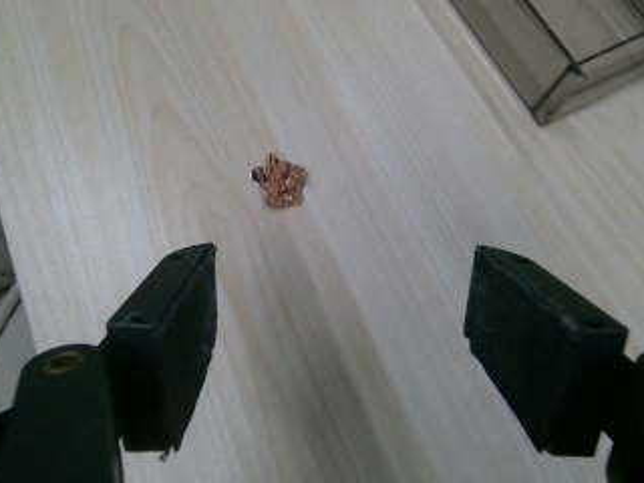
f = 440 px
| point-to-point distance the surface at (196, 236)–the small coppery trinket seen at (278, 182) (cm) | 3.6 |
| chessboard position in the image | no chessboard in view |
